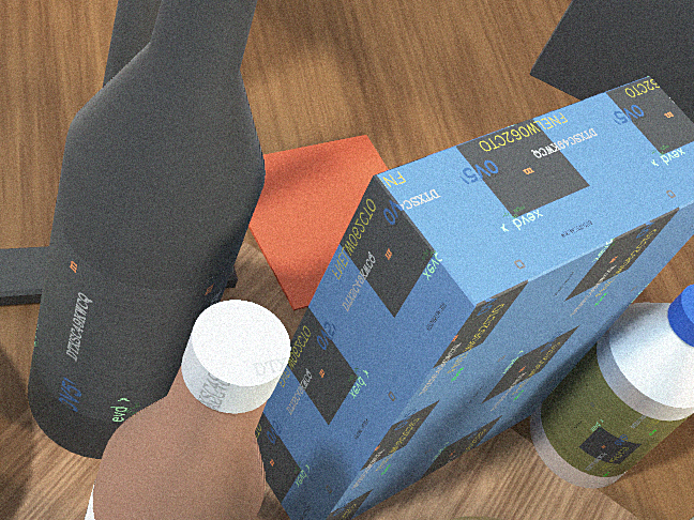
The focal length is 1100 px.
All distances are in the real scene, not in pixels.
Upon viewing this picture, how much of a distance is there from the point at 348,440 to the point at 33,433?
164 mm

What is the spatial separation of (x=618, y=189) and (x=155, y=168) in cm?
18.3

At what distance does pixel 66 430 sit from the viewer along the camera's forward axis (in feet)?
1.729

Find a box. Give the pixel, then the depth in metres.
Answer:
(479, 292), 0.385 metres

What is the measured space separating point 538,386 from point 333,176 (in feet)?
0.664

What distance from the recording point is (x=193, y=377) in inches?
12.97

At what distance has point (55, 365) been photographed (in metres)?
0.494

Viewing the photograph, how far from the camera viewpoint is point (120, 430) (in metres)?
0.397

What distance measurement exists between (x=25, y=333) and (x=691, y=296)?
33.6 centimetres

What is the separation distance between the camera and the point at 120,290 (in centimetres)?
43.0

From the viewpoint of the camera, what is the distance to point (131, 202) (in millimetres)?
395

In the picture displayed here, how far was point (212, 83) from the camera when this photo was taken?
0.374 meters

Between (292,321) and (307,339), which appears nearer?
(307,339)

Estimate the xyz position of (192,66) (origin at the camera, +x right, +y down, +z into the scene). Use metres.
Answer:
(-0.051, -0.064, 0.366)

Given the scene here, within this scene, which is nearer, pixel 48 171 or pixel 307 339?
pixel 307 339

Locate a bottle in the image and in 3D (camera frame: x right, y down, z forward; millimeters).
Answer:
(633, 387), at (143, 64, 546)

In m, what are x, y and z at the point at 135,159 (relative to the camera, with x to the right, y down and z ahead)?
(-0.074, -0.035, 0.388)

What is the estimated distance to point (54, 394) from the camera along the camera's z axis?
511 mm
